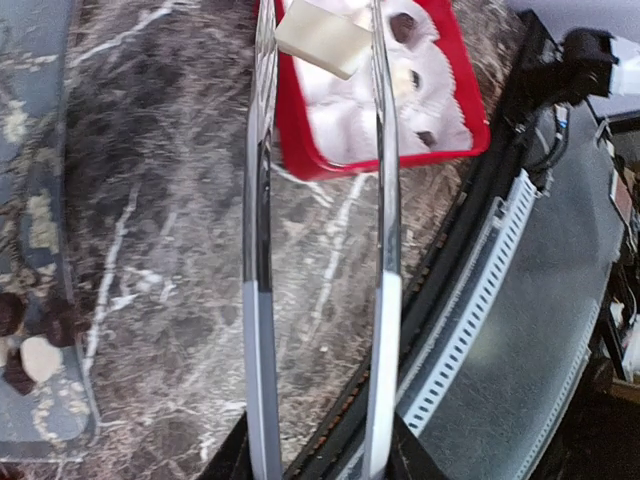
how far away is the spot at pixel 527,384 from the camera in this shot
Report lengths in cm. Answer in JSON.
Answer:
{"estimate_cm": 41.5}
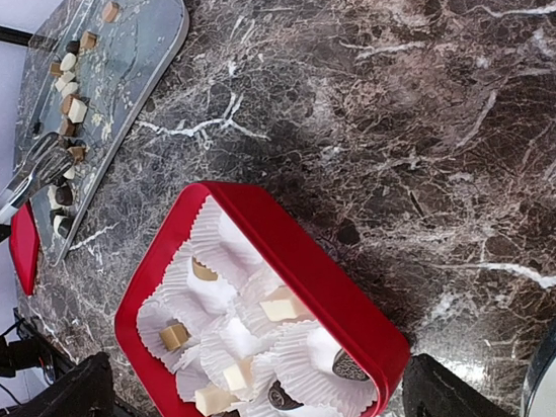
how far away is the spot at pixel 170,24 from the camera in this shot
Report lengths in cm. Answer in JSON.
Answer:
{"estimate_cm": 32.0}
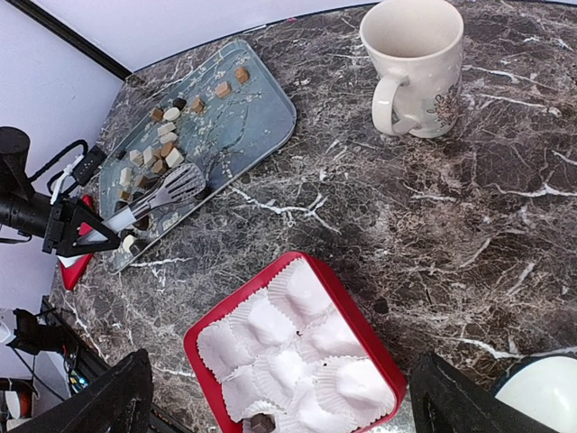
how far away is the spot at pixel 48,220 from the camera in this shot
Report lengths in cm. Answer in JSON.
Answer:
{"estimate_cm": 31.2}
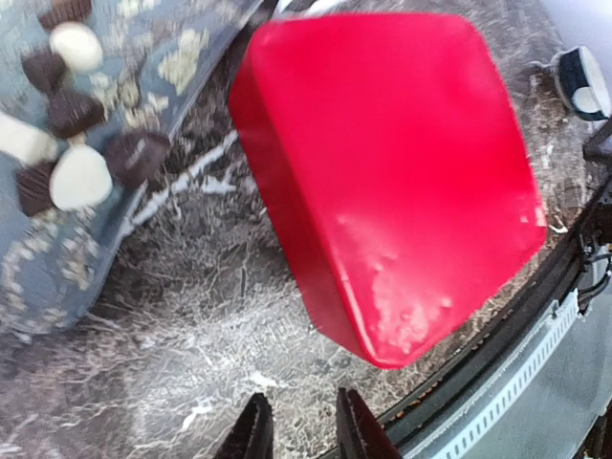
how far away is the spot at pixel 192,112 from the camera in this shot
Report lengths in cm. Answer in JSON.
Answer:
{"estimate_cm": 18.3}
